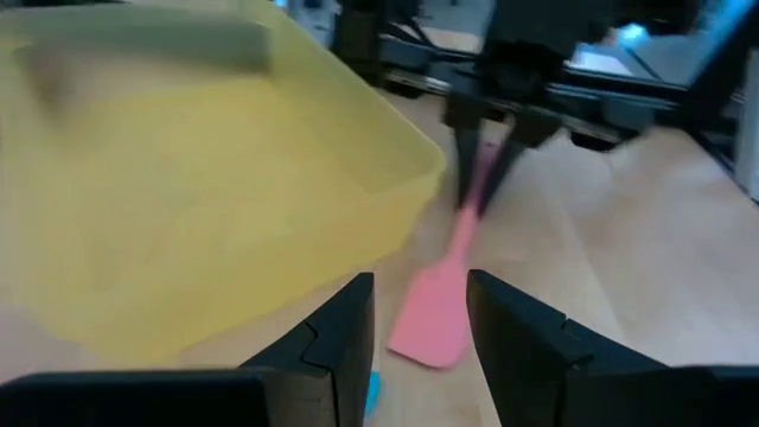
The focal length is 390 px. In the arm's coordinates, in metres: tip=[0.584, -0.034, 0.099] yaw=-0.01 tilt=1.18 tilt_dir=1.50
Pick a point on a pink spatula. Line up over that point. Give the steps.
Pink spatula: at (433, 314)
Where the gripper would land: (376, 410)
Error right in the image ≈ 0.030 m
Error up in the image ≈ 0.051 m
Image right, in the arm's axes = (cos(yaw), sin(yaw)) = (cos(-0.01), sin(-0.01)) = (1.000, -0.010)
Image up, in the arm's axes = (-sin(yaw), cos(yaw)) = (0.010, 1.000)
Move = error right × image right + error up × image up = 0.030 × (1.000, -0.010) + 0.051 × (0.010, 1.000) = (0.031, 0.051) m
Target = tip + move = (0.584, -0.034) + (0.031, 0.051) = (0.615, 0.017) m
Length of the move = √(0.031² + 0.051²) = 0.060 m
Lined up to begin with (within 0.02 m)? 0.060 ≥ 0.02, so no
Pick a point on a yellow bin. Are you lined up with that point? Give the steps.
Yellow bin: at (178, 203)
Where the gripper would land: (376, 410)
Error right in the image ≈ -0.128 m
Error up in the image ≈ 0.116 m
Image right, in the arm's axes = (cos(yaw), sin(yaw)) = (cos(-0.01), sin(-0.01)) = (1.000, -0.010)
Image up, in the arm's axes = (-sin(yaw), cos(yaw)) = (0.010, 1.000)
Move = error right × image right + error up × image up = -0.128 × (1.000, -0.010) + 0.116 × (0.010, 1.000) = (-0.127, 0.117) m
Target = tip + move = (0.584, -0.034) + (-0.127, 0.117) = (0.457, 0.083) m
Length of the move = √((-0.127)² + 0.117²) = 0.173 m
Lined up (within 0.02 m)? 0.173 ≥ 0.02, so no
